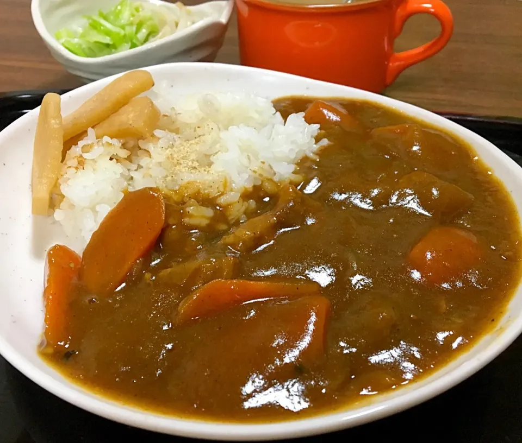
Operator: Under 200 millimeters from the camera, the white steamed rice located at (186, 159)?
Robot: No
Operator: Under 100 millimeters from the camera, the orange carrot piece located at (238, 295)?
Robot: No
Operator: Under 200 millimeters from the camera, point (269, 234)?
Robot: No
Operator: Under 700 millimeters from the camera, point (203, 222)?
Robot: Yes
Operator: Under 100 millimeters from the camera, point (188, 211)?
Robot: No
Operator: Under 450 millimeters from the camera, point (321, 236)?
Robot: Yes
